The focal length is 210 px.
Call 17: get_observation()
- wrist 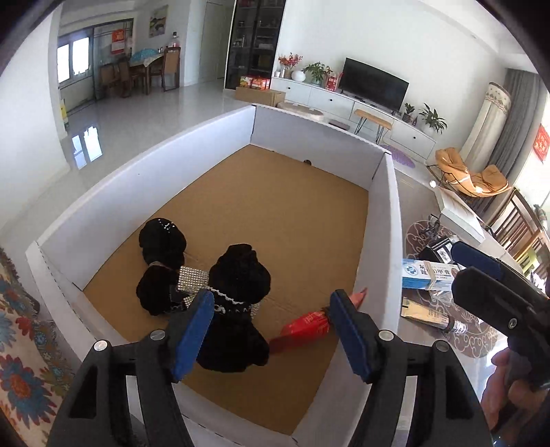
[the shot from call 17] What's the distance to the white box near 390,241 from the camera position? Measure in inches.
approx. 7.1 in

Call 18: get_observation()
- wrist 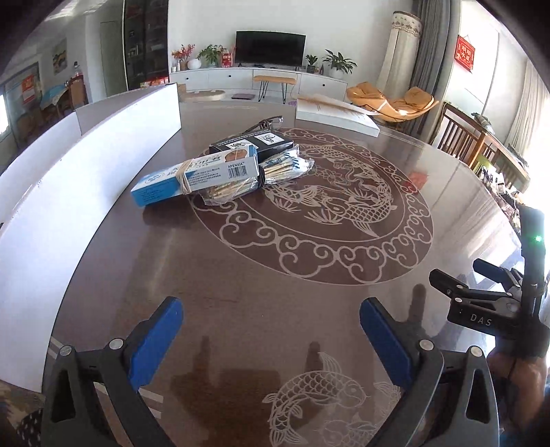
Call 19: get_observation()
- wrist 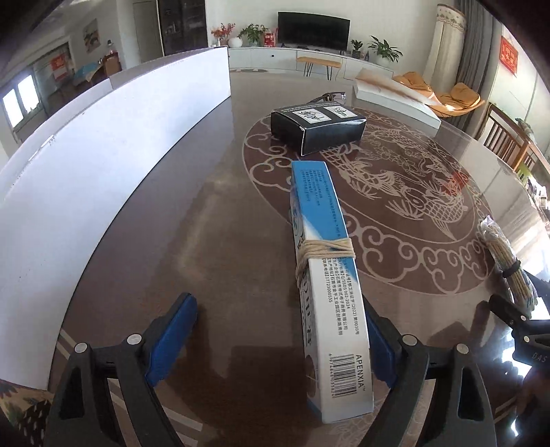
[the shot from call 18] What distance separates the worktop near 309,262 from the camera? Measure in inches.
approx. 7.5 in

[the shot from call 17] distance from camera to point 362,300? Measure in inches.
approx. 7.5 in

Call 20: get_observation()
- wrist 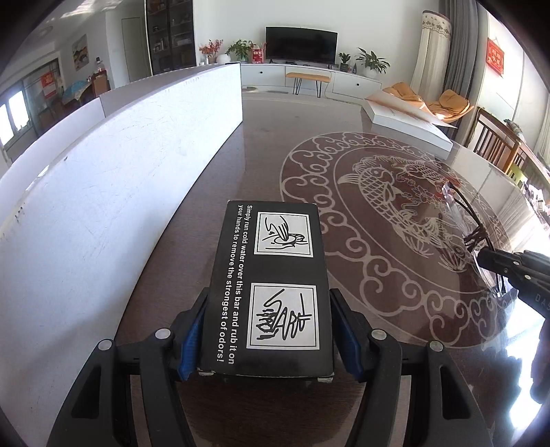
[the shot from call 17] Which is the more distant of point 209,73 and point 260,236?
point 209,73

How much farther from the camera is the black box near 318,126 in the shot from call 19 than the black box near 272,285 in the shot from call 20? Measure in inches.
3.4 in

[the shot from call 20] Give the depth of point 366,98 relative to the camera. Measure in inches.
approx. 15.1 in

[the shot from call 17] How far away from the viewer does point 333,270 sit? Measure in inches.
approx. 10.7 in

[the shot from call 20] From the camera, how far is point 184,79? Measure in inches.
approx. 5.1 in

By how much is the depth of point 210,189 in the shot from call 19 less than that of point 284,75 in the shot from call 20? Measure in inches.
74.7 in

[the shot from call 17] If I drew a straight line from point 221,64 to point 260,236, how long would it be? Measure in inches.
approx. 203.5 in

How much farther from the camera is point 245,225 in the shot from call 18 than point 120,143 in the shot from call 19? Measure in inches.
2.8 in

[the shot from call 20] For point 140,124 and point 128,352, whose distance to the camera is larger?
point 140,124

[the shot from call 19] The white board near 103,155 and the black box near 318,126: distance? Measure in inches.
approx. 7.8 in

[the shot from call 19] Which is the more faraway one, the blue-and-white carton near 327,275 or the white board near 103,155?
the white board

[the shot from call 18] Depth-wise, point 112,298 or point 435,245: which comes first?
point 112,298

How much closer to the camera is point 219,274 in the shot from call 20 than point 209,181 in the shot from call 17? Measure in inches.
9.9 in

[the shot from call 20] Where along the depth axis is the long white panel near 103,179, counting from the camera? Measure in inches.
approx. 3.3 in

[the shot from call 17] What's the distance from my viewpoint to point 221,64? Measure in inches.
approx. 136.9 in

